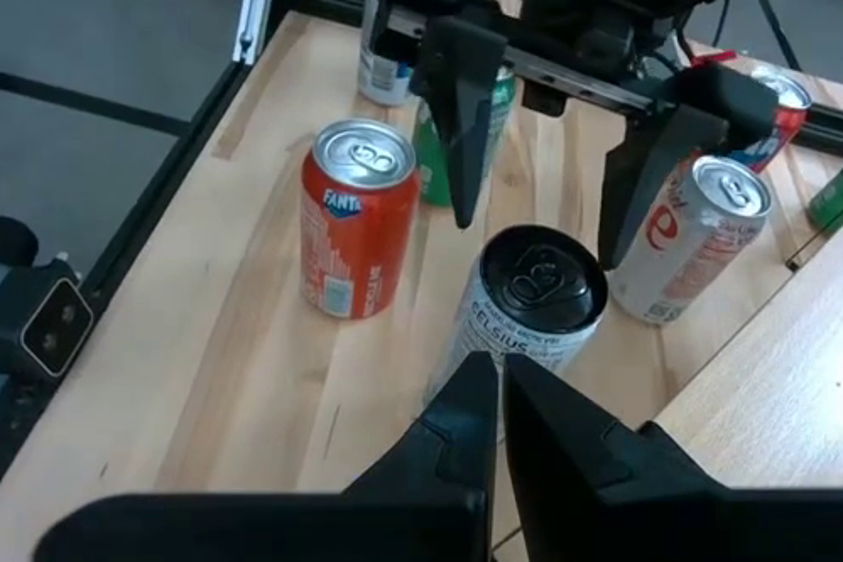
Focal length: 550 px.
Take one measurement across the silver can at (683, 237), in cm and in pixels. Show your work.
True span ~ 12.7 cm
Opposite edges: (619, 303), (749, 170)
Span in pixels = sqrt((749 - 619)**2 + (303 - 170)**2) = 186 px
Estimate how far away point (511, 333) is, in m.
0.211
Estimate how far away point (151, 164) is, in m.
1.494
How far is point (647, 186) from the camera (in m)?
0.241
